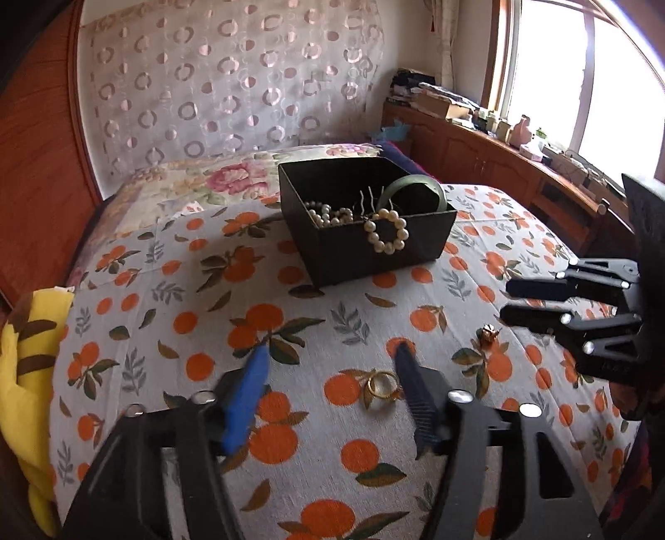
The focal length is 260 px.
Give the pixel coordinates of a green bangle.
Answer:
(415, 187)

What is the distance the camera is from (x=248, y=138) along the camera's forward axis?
170.1 centimetres

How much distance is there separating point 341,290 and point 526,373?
0.171m

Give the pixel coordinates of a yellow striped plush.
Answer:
[25,381]

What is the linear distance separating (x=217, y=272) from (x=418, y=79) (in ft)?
7.299

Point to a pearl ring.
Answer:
(385, 235)

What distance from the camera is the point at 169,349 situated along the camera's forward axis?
153 millimetres

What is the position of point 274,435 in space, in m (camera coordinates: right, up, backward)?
(-0.033, -0.086, -0.124)

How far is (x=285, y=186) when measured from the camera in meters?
0.226

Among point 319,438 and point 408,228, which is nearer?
point 319,438

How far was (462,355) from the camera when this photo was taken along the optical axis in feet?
0.540

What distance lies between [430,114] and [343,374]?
6.375ft

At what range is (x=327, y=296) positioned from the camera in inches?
7.75

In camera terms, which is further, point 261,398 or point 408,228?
point 408,228

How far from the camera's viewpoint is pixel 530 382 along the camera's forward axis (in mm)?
145

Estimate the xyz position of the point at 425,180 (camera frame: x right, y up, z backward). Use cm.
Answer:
(8.8, 9.6, -21.8)

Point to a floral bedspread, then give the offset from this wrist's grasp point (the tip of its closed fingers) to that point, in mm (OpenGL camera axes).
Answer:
(199,182), offset (-563, 459, -795)

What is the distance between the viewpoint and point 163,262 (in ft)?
0.701

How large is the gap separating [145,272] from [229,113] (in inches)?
74.24

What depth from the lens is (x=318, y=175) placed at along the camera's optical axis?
259mm

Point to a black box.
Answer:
[366,245]

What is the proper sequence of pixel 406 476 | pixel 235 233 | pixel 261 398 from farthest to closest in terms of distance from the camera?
pixel 235 233, pixel 261 398, pixel 406 476

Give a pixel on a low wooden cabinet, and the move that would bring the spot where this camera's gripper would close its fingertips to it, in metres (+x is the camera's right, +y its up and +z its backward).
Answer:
[498, 162], offset (0.942, 0.712, -0.971)
